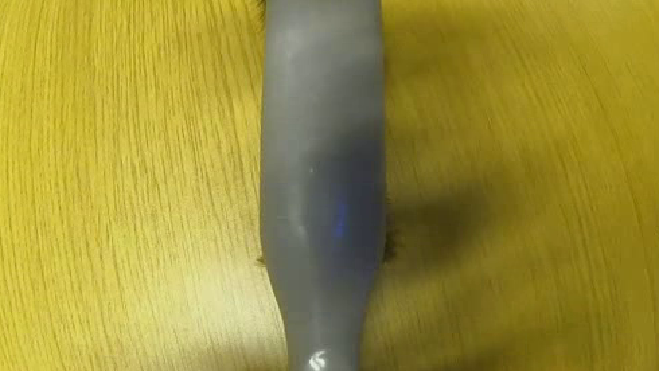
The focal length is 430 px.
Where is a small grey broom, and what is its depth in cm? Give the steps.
Position in the image: (320, 161)
Opposite edges: (268, 268), (377, 268)
Size in the image = 377 − 268 = 109 px
Real size ≈ 2.9 cm
Distance = focal length × real size / size in the image = 430 × 2.9 / 109 = 11.4 cm
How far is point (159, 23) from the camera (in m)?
0.160
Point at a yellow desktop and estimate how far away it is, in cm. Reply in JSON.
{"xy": [49, 175], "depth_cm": 14.9}
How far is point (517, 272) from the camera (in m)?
0.163
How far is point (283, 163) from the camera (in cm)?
11.1
